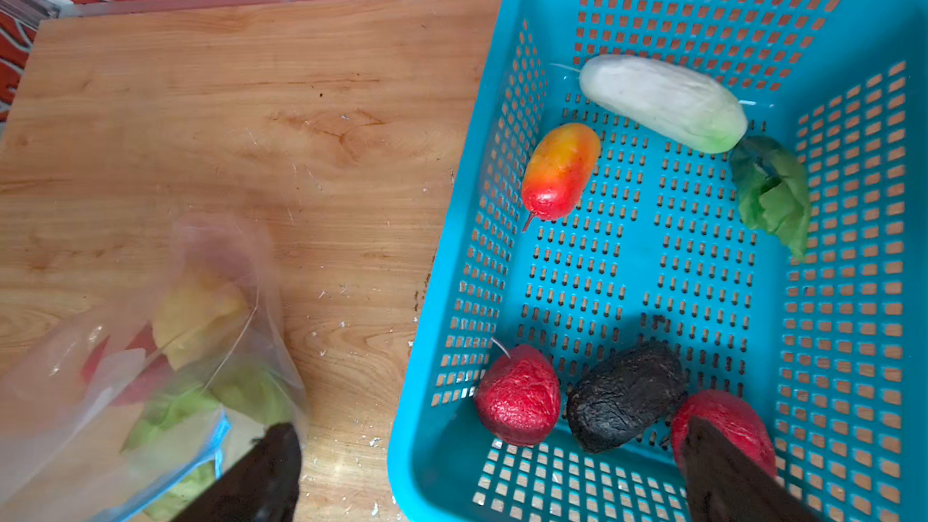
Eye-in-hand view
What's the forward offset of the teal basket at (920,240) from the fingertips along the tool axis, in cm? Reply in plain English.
Ignoring sideways offset, the teal basket at (920,240) is ahead of the fingertips along the gripper's axis by 11.5 centimeters.
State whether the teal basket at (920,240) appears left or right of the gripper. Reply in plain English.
To center on the teal basket at (920,240), the arm must translate right.
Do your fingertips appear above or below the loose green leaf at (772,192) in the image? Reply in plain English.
The fingertips appear below the loose green leaf at (772,192) in the image.
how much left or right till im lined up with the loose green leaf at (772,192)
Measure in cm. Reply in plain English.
To be in line with the loose green leaf at (772,192), the fingertips should slide 20.9 centimeters to the right.
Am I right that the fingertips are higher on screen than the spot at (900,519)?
Yes.
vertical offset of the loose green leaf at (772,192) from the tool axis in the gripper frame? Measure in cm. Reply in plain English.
The gripper's vertical error to the loose green leaf at (772,192), expressed in its own frame, is 2.9 centimeters down.
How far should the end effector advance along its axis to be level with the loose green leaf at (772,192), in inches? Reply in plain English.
Along where the gripper points, the separation between its tips and the loose green leaf at (772,192) is 7.9 inches.
